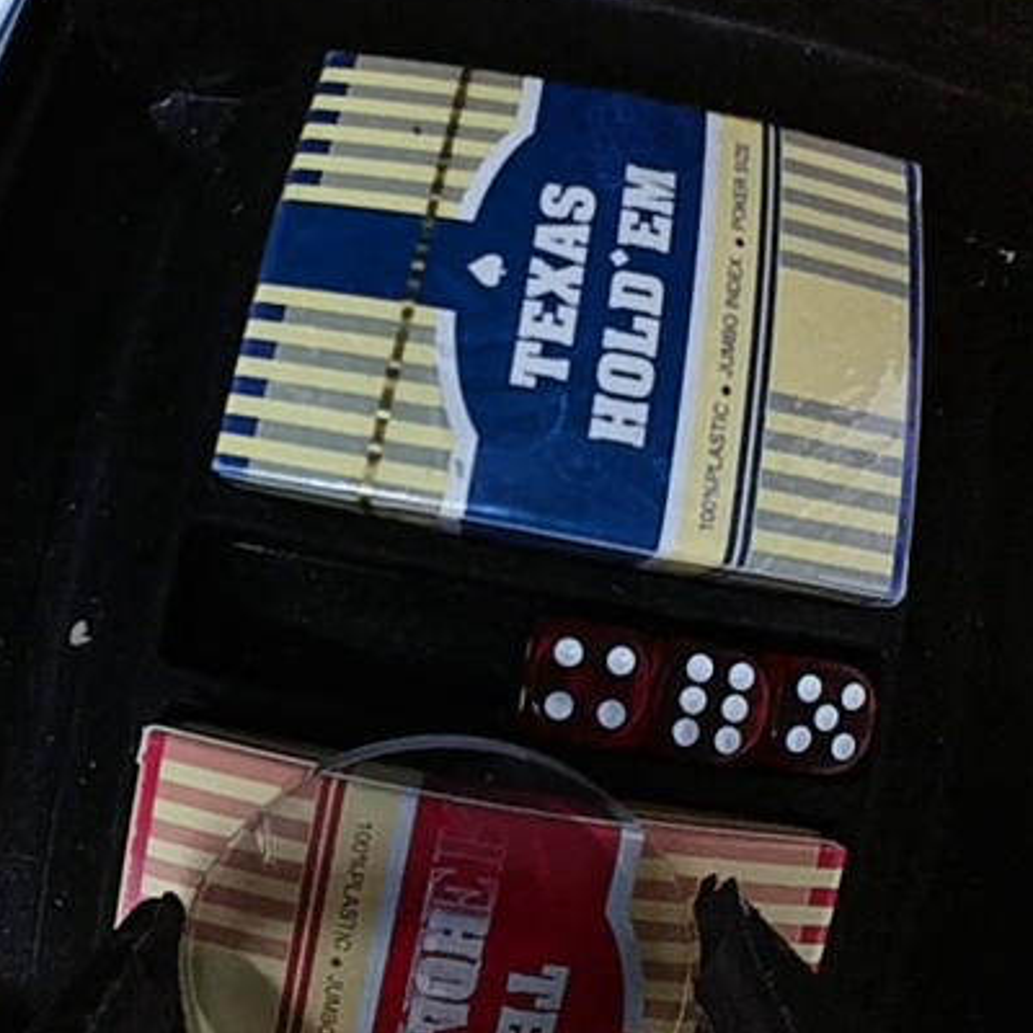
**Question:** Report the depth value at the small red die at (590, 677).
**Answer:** About 10.9 cm from the camera.

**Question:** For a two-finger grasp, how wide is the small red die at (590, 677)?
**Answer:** Best guess: 1.6 cm.

